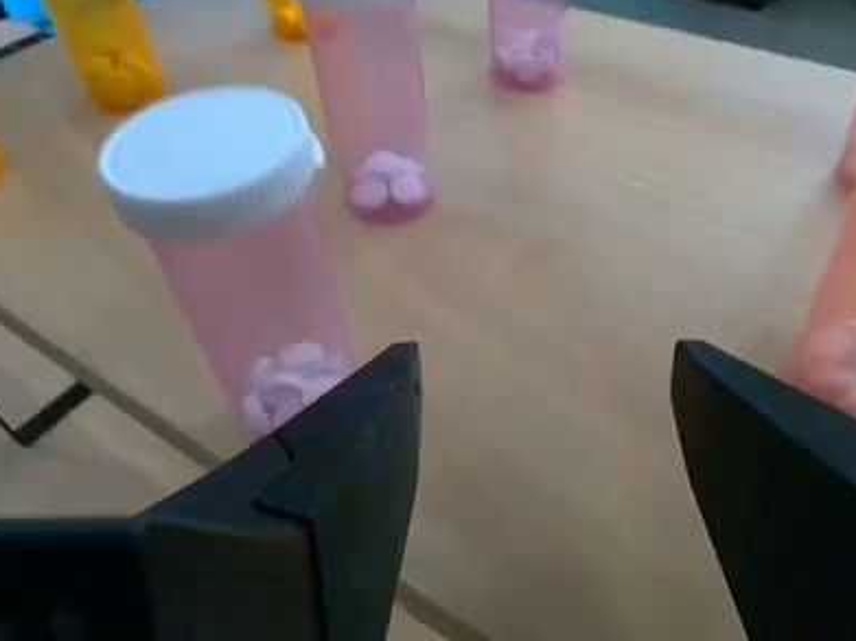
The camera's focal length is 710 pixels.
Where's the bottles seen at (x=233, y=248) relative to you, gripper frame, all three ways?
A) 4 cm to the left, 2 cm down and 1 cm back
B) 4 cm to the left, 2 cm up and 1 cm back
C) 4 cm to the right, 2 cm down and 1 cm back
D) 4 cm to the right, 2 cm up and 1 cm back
B) 4 cm to the left, 2 cm up and 1 cm back

